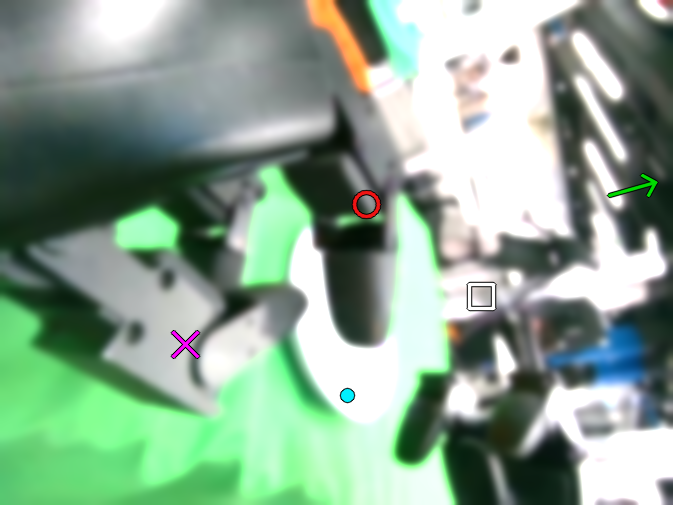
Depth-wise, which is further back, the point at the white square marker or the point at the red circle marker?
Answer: The point at the white square marker is further.
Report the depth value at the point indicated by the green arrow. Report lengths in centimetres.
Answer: I'd say 513.7 centimetres.
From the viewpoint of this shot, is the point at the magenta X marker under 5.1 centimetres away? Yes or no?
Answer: No
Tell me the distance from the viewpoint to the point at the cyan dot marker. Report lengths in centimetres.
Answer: I'd say 41.5 centimetres.
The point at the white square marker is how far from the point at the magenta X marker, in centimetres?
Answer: Straight line: 280.0 centimetres.
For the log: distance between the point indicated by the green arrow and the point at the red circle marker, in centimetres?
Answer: Estimated: 642.0 centimetres.
